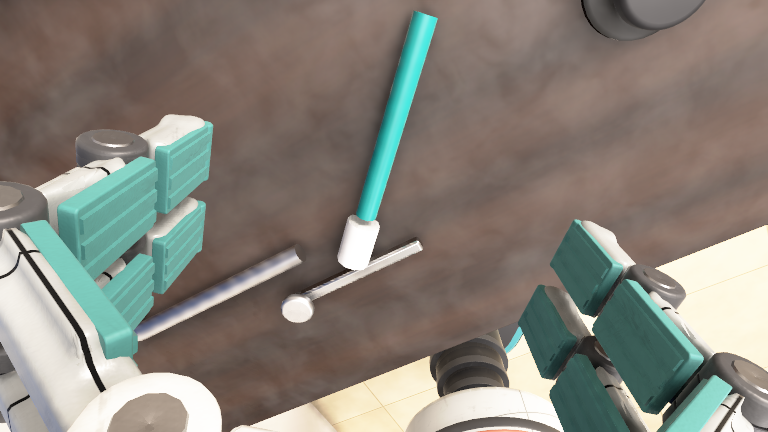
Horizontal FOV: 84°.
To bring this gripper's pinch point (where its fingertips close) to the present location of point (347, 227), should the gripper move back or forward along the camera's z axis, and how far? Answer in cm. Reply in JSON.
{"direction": "forward", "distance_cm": 18.2}

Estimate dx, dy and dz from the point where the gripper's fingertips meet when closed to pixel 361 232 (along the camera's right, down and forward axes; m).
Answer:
(-0.017, 0.006, 0.176)

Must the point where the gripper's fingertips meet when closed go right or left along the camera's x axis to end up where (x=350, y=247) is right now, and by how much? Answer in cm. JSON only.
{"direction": "left", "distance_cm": 2.5}

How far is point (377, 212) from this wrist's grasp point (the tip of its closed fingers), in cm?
18.0

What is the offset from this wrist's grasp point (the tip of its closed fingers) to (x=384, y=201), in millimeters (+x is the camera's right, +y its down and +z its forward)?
(1, -17, 186)

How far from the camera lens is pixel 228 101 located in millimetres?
301

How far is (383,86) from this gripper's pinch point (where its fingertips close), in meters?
0.17

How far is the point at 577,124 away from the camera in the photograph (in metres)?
0.30

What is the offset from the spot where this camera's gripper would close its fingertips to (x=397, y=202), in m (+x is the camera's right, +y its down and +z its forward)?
(0.011, -0.017, 0.186)

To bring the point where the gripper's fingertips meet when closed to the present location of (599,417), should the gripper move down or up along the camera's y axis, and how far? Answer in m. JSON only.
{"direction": "down", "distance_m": 0.046}

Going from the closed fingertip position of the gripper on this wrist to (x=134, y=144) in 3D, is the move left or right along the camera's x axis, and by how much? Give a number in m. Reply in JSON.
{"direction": "left", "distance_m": 0.059}

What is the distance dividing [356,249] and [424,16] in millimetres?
170

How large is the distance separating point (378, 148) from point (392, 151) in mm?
10

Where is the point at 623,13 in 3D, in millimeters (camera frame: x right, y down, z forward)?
(135, -114, 242)

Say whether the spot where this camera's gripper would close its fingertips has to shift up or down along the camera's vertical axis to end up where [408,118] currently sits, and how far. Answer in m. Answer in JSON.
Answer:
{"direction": "up", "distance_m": 0.075}

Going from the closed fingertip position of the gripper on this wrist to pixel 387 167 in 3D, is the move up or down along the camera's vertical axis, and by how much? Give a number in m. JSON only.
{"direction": "up", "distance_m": 0.041}

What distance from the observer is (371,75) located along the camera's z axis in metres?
0.29

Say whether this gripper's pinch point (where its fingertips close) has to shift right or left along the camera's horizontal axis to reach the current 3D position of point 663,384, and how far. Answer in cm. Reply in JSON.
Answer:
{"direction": "right", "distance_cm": 6.2}

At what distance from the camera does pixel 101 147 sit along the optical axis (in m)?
0.10
